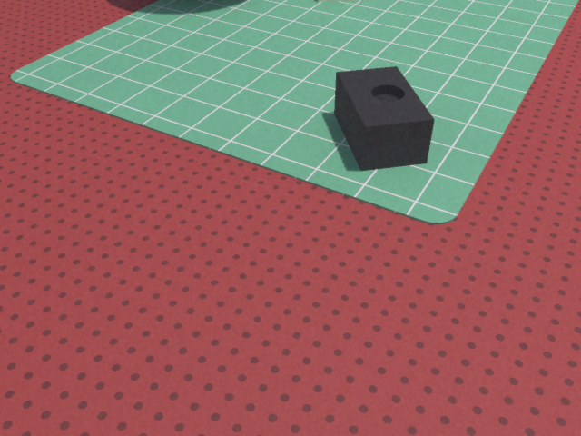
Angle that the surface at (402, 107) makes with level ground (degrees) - 0 degrees
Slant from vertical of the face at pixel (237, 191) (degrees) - 90 degrees
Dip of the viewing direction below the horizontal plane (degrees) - 41 degrees
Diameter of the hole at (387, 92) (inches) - 0.8 in
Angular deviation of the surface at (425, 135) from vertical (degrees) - 0 degrees
